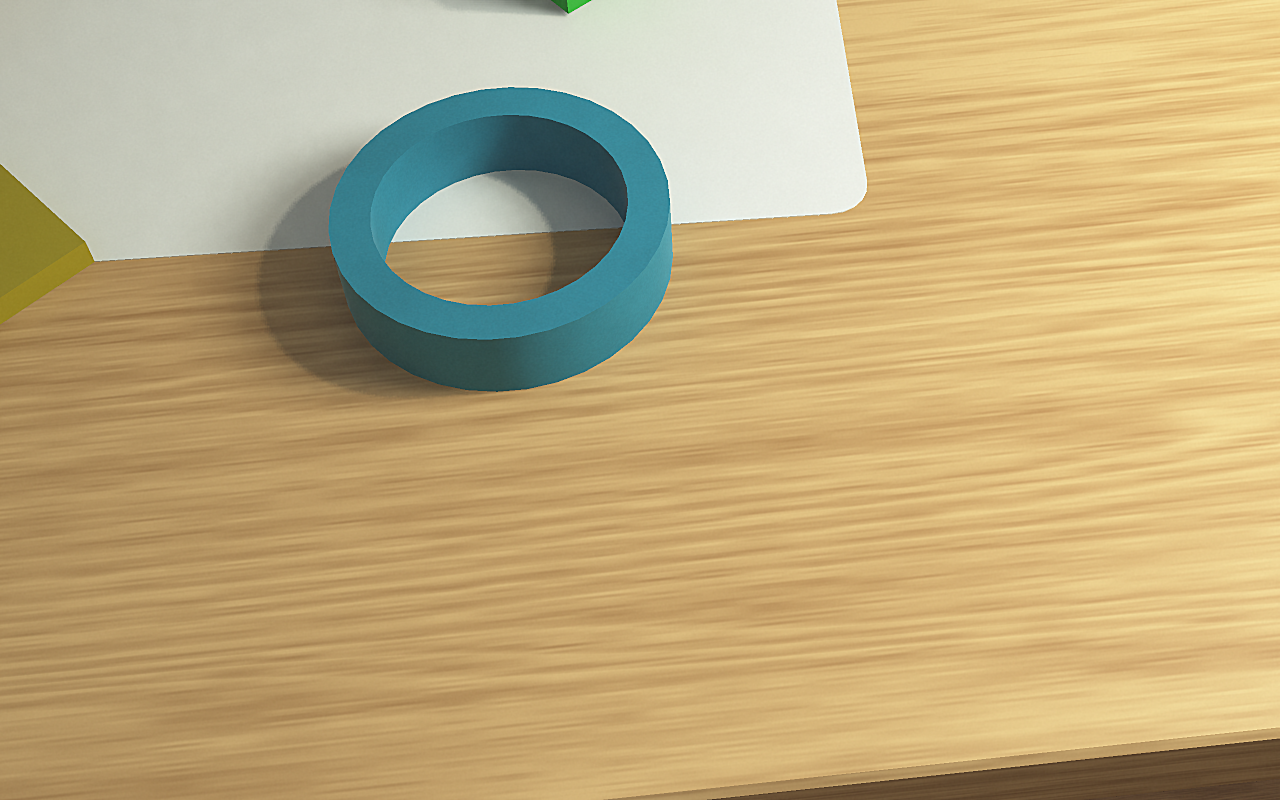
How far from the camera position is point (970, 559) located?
44.0 cm

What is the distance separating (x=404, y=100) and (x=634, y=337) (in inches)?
5.08

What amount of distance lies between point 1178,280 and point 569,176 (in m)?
0.188

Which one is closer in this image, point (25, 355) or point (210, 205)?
point (25, 355)

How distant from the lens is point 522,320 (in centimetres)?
46.5

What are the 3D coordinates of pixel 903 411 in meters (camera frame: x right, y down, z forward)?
(0.074, 0.003, 0.470)

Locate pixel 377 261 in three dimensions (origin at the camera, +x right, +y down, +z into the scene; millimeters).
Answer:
(-75, -40, 481)

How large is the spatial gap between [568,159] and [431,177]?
0.142 ft

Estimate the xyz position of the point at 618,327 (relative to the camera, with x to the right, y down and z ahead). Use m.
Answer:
(-0.006, -0.021, 0.479)

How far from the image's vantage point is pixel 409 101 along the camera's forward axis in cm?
55.4

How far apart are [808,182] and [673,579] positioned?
14.8 cm

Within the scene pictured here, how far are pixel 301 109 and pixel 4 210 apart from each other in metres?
0.099

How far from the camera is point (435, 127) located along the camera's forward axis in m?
0.512

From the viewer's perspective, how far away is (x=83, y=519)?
0.462 m

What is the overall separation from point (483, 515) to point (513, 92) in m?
0.142

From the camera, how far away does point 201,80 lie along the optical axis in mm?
566

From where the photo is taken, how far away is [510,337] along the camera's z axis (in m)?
0.461

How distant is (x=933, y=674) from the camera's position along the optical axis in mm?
421

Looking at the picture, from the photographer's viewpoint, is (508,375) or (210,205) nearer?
(508,375)

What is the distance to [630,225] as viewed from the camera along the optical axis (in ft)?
1.588
